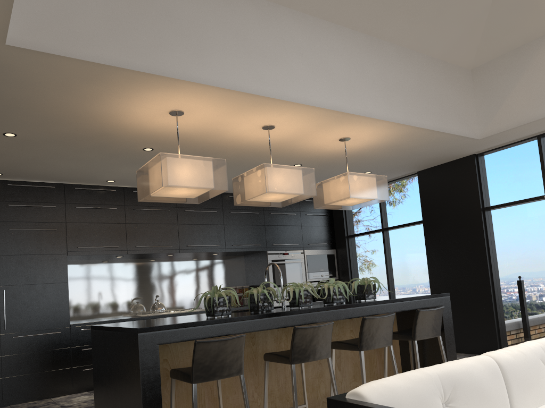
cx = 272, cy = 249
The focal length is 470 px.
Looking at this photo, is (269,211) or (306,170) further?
(269,211)

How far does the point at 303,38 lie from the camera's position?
395 cm

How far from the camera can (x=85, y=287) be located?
6.33 metres

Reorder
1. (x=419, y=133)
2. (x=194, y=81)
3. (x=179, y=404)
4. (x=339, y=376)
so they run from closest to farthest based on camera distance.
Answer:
1. (x=194, y=81)
2. (x=179, y=404)
3. (x=339, y=376)
4. (x=419, y=133)

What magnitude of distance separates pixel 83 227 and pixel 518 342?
17.7 feet

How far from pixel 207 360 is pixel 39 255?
338cm

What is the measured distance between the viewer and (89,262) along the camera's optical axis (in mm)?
6397

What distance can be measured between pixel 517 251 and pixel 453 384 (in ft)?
13.1

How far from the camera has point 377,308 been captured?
4038mm

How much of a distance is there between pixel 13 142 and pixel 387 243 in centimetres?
515

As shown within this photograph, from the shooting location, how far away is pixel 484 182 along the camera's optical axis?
590cm

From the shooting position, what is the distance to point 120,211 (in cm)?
603

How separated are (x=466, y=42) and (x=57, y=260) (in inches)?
202

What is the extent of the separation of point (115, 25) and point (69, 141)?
5.13ft

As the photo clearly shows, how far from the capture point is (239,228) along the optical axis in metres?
7.00

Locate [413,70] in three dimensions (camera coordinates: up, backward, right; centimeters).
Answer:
(180, -475, 142)

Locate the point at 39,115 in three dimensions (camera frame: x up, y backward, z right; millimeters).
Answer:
(1042, -3650, -1813)

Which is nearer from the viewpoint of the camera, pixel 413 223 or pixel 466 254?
pixel 466 254

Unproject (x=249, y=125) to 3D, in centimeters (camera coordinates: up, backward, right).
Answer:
(112, -425, -20)

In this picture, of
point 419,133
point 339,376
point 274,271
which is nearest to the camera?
point 339,376

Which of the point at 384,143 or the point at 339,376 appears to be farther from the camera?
the point at 384,143

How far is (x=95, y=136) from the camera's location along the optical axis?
422 cm

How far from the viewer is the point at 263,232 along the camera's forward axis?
7.23m
